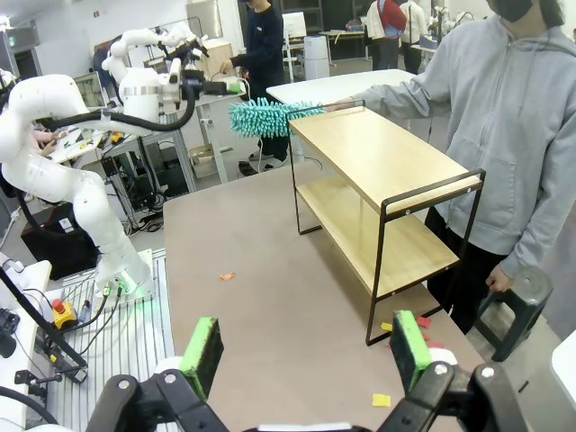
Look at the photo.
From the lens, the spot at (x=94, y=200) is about 768 mm away.
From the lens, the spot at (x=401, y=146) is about 573 mm away.
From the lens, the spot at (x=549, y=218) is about 594 mm away.
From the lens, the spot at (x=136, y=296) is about 970 mm away.
